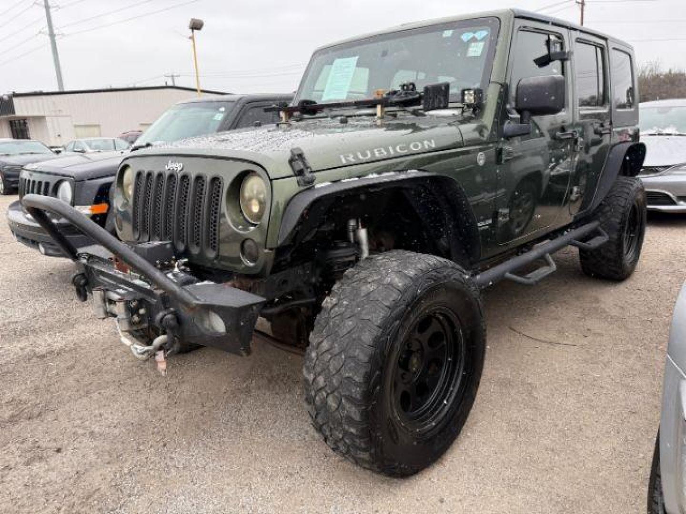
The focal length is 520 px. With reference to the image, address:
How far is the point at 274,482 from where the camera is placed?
93.4 inches

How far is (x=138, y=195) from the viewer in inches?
105

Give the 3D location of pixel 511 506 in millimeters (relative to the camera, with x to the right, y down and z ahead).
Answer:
(714, 1055, 2180)

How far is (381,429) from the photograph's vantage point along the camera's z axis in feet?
6.91

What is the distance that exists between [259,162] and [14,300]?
4.06 m

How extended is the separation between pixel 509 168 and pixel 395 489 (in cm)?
195

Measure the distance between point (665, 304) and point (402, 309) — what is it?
11.1 feet

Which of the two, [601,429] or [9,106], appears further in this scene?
[9,106]

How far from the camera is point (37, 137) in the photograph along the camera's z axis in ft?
120

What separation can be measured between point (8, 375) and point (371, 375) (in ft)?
9.13

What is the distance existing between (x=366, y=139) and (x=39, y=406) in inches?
97.6

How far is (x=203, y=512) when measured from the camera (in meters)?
2.20

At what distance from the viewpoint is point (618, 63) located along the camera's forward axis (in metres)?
4.73

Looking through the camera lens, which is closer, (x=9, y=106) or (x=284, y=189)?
(x=284, y=189)

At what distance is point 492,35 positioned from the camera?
10.2 feet

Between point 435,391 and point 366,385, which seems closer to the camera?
point 366,385

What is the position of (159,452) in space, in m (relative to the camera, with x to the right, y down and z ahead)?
(-0.93, 0.99, 2.62)

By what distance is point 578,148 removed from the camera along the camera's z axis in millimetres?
3902

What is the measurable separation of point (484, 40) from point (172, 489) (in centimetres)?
297

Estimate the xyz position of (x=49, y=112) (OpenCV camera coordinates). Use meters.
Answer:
(-19.93, -9.81, 34.97)

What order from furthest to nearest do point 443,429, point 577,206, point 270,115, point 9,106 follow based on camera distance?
point 9,106, point 270,115, point 577,206, point 443,429

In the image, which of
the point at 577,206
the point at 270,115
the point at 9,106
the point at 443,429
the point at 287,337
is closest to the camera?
the point at 443,429

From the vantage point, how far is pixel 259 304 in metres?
2.03
